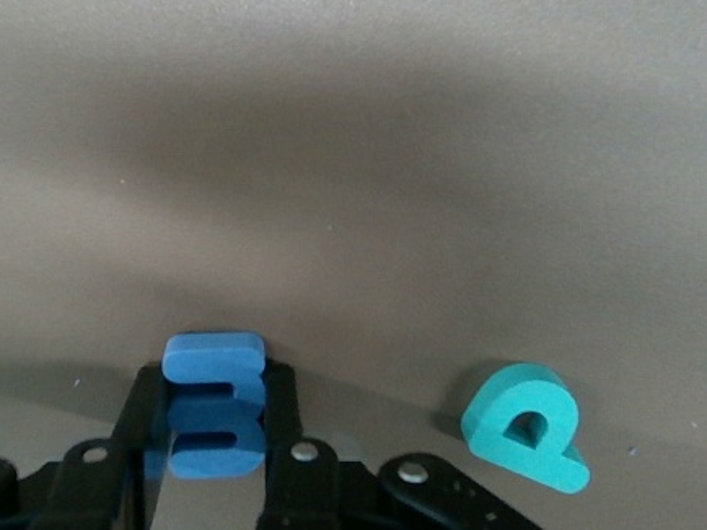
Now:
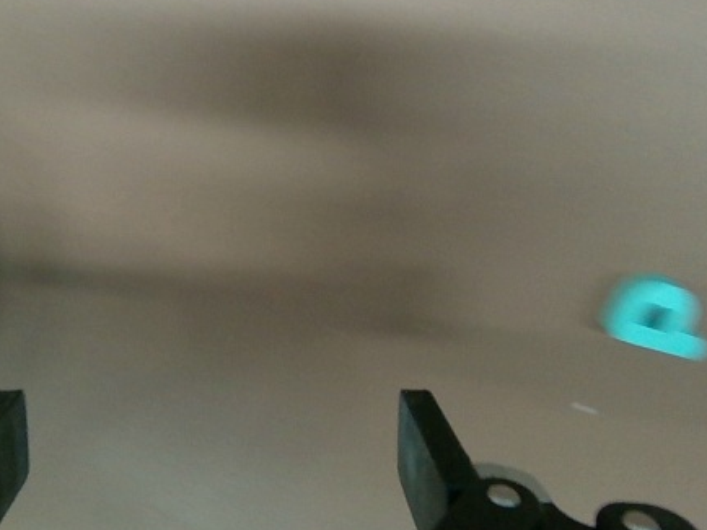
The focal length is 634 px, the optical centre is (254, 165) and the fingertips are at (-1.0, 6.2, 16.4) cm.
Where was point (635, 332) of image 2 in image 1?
[500, 447]
